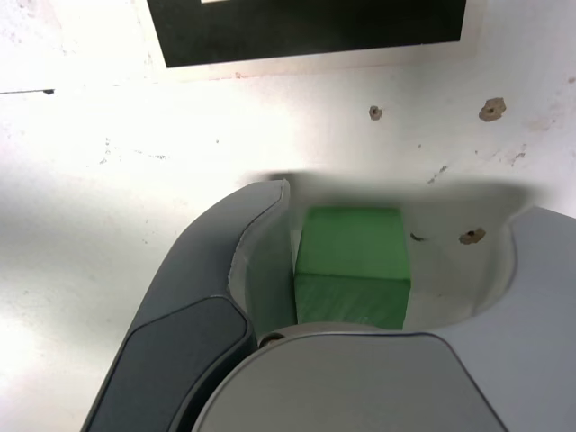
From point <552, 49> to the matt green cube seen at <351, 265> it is eighty-nine millimetres.
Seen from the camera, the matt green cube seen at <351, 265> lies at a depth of one hundred eighteen millimetres.
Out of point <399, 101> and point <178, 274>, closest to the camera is point <178, 274>.
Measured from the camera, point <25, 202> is one hundred seventy-six millimetres away.
